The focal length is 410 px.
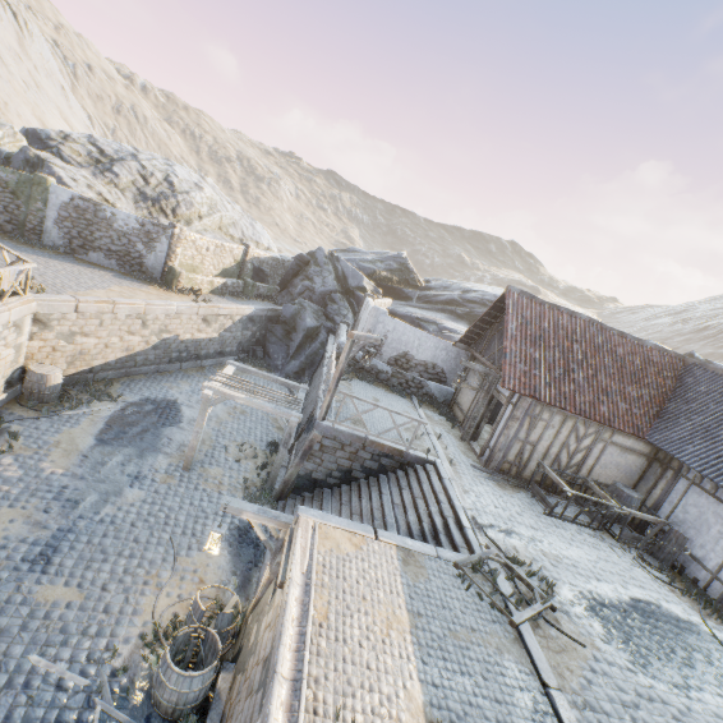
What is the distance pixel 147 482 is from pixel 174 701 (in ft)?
22.0

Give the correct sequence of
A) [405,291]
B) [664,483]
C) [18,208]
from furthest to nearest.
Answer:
[405,291] > [18,208] > [664,483]

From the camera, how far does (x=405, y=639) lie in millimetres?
6220

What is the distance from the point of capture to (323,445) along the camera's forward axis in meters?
12.9

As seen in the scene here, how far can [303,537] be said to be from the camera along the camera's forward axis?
7481mm

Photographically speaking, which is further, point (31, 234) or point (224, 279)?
point (224, 279)

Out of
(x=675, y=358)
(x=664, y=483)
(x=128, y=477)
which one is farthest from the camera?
(x=675, y=358)

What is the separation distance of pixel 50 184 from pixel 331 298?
15623 millimetres

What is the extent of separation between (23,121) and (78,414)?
48912 millimetres

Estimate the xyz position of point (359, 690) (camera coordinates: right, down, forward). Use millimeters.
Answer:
(-28, 4283, 5199)

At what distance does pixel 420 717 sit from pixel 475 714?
2.92ft

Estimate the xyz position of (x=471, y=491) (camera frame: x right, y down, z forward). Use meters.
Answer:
(3.26, 3.84, 12.02)

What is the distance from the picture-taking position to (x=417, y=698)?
17.7ft

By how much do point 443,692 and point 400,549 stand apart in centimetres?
277

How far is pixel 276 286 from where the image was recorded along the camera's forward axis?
3033 cm

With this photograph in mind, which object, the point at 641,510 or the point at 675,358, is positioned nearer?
the point at 641,510

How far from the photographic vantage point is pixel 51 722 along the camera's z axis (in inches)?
245

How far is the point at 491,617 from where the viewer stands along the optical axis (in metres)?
7.37

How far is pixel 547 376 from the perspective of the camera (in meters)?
13.7

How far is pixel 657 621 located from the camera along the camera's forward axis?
920cm

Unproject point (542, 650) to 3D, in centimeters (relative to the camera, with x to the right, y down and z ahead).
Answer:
(314, 504, 702)

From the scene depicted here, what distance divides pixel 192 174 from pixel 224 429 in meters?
26.6
